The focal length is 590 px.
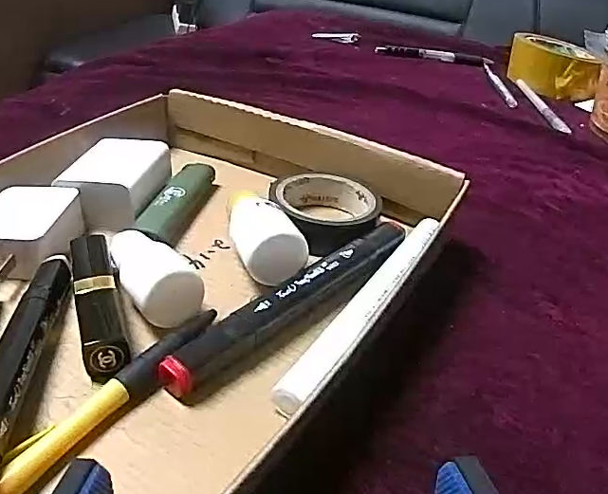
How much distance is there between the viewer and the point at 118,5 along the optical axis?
4.843 ft

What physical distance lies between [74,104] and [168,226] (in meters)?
0.215

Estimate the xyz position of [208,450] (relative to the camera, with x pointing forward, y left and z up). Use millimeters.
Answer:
(178, 31, -65)

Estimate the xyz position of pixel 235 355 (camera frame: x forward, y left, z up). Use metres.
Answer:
(0.205, 0.024, -0.038)

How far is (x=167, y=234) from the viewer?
0.869 ft

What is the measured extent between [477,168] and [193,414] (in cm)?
27.3

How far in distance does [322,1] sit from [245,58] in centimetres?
108.5

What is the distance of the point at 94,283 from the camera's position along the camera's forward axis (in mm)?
216

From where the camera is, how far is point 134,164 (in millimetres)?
287

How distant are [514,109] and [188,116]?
307 millimetres

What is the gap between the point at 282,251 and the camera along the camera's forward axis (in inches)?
9.32

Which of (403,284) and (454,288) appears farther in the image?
(454,288)

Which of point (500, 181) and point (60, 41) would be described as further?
point (60, 41)

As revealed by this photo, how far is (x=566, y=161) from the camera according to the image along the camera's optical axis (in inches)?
16.33

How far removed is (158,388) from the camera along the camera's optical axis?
0.645 feet

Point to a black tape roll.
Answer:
(326, 205)

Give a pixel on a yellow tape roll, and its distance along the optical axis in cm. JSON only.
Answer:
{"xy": [554, 64], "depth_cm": 55.0}

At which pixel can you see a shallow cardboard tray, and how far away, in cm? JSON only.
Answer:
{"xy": [192, 466], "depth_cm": 17.2}

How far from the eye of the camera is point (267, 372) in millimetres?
209

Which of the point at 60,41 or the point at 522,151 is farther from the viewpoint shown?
the point at 60,41
